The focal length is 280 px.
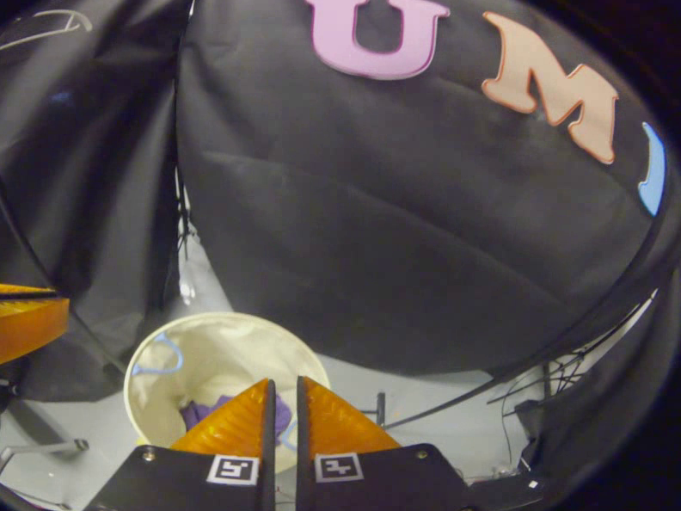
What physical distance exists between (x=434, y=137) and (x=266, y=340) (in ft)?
1.799

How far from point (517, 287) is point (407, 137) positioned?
17.74 inches

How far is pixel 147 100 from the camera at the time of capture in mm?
469

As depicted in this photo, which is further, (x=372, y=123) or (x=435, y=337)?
(x=435, y=337)

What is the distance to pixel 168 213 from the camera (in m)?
0.706

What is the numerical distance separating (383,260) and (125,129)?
75.3 centimetres

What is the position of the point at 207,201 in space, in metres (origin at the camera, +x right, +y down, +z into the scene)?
(-0.367, -0.179, 0.695)

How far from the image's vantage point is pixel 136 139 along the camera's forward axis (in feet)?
1.670

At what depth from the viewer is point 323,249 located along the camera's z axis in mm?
678

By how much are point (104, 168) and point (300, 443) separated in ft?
2.505

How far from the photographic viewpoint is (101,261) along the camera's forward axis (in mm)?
545

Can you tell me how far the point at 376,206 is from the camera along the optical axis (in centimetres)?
58.3

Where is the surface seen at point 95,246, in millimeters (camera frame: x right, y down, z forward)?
(-651, -42, 524)

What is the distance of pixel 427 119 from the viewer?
0.446 meters

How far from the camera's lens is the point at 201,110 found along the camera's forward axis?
1.789 feet

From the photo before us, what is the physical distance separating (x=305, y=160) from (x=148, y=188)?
0.435m

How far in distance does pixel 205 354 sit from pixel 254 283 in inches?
13.70

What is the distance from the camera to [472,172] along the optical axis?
472 millimetres

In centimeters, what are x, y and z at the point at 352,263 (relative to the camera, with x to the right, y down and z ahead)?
(2.9, 2.2, 67.6)

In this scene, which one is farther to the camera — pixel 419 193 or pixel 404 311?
pixel 404 311
